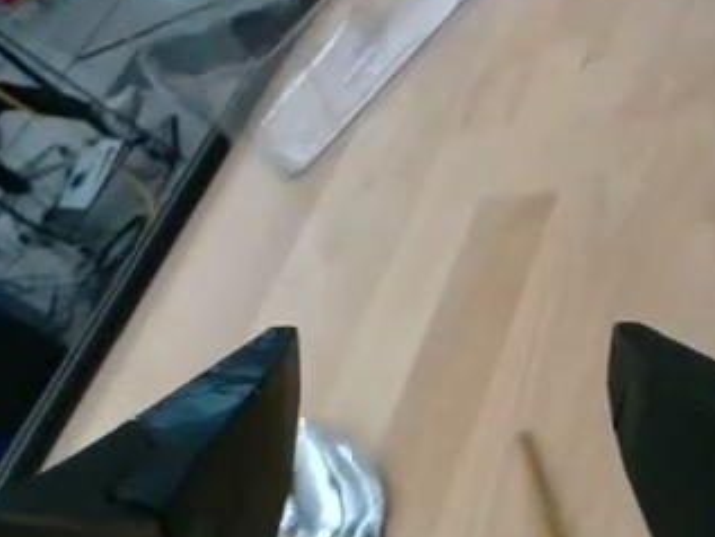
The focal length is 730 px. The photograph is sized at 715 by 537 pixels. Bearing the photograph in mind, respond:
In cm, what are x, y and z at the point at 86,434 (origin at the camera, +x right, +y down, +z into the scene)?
(-19.0, 11.6, 52.3)

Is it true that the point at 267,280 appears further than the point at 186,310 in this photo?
No

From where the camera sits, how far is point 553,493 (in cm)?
27.7

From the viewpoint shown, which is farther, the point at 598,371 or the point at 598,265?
the point at 598,265

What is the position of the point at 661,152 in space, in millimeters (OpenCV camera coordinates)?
(143, -55, 336)

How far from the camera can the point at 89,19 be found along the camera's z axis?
457.6 cm

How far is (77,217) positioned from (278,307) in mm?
2825

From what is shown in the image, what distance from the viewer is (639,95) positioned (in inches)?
14.41

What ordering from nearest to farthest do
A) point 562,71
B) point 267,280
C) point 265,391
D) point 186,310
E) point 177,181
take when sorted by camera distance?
point 265,391, point 562,71, point 267,280, point 186,310, point 177,181

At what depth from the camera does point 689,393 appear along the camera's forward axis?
0.080 meters

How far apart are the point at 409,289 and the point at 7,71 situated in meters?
2.866

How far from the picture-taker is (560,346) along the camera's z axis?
1.025ft

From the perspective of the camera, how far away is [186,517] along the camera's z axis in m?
0.064

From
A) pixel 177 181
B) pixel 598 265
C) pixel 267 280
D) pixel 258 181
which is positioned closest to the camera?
pixel 598 265

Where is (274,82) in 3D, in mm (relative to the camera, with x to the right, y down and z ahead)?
(-68, -153, 595)

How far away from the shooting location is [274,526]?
0.310 ft

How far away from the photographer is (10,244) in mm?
3310

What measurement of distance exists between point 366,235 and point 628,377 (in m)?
0.355

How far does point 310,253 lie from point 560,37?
0.206 meters

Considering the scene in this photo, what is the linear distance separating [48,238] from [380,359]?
9.811 feet

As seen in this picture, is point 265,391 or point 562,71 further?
point 562,71

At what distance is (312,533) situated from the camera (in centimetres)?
32.8

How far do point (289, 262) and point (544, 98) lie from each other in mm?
192
